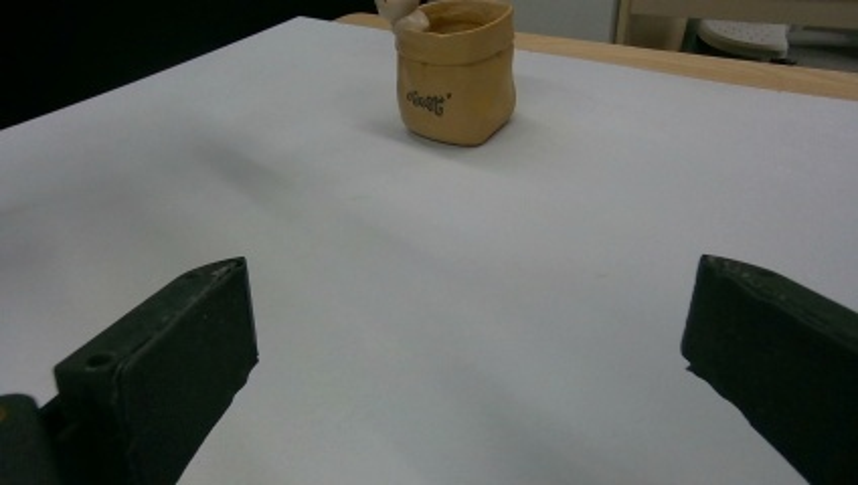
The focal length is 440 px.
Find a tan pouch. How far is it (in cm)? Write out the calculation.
Pixel: (454, 75)
Edge pixels: (397, 72), (510, 72)
Size in pixels = 510 - 397 = 113 px
True size ≈ 7.5 cm
Depth = focal length * true size / size in pixels = 440 * 7.5 / 113 = 29.2 cm
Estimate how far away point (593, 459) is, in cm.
14.4
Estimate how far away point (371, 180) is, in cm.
29.1
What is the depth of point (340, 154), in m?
0.324
